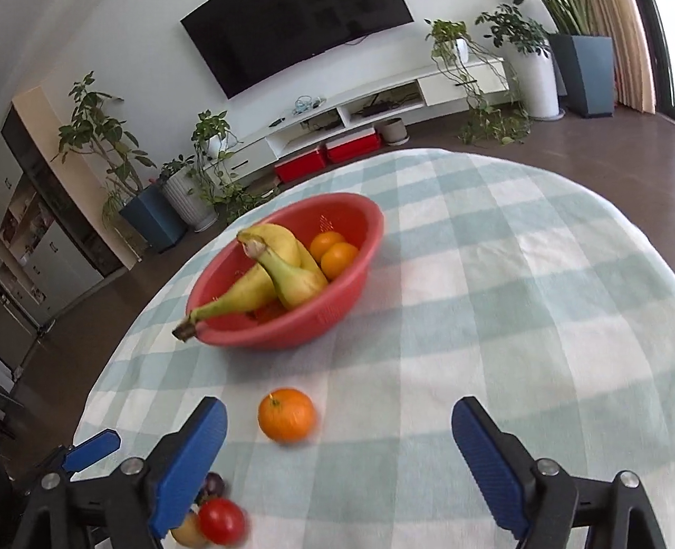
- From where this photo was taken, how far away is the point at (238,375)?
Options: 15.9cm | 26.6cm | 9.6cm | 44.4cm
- 26.6cm
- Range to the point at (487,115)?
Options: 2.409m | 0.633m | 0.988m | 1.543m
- 1.543m
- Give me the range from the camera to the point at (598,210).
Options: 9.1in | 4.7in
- 9.1in
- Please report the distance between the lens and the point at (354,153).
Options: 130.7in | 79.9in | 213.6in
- 79.9in
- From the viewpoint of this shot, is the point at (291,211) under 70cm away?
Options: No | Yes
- Yes
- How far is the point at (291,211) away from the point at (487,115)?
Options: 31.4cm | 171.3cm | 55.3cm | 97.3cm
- 171.3cm
